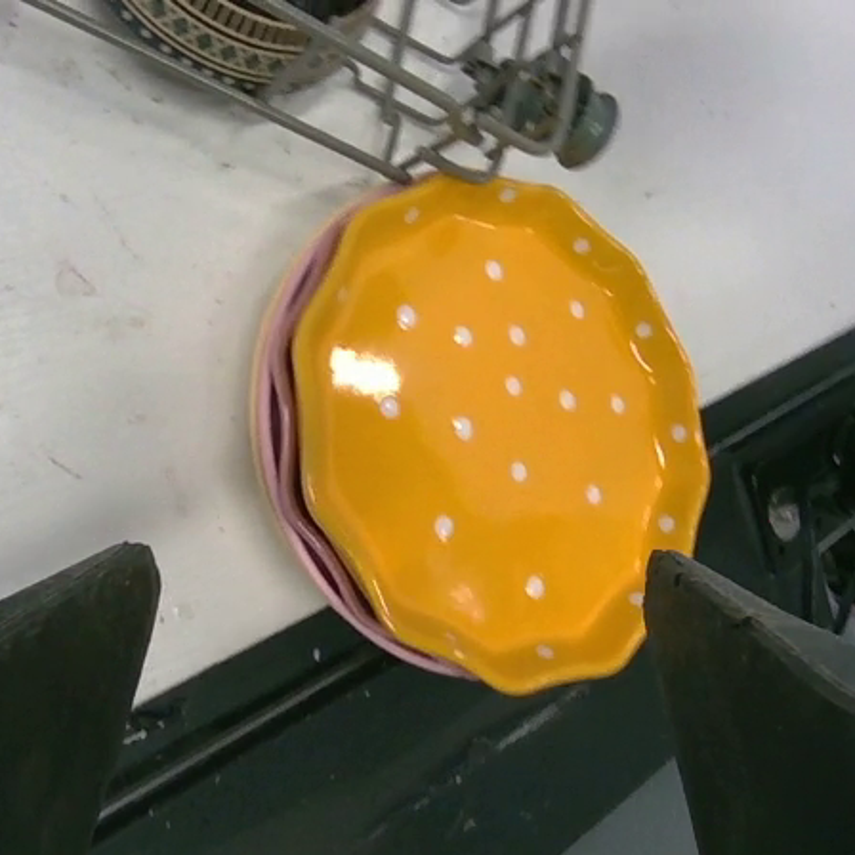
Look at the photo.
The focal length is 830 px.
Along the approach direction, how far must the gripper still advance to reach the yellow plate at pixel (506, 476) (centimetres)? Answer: 11.8 cm
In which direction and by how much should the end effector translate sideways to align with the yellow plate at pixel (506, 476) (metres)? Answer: Right: 0.034 m
